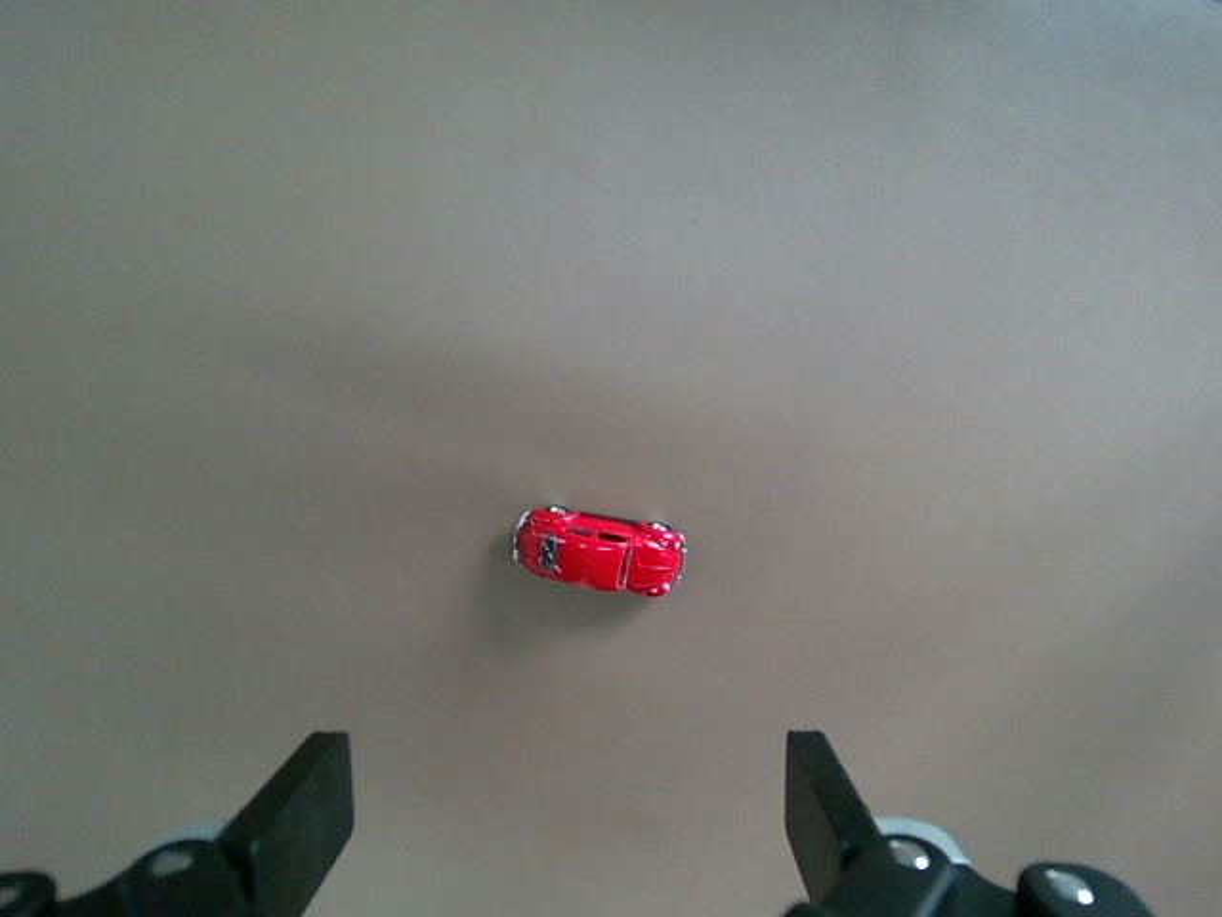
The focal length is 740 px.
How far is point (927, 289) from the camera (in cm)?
46.7
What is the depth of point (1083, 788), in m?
0.556
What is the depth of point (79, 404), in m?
0.464
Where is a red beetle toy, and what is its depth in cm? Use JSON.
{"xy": [579, 549], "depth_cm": 46.0}
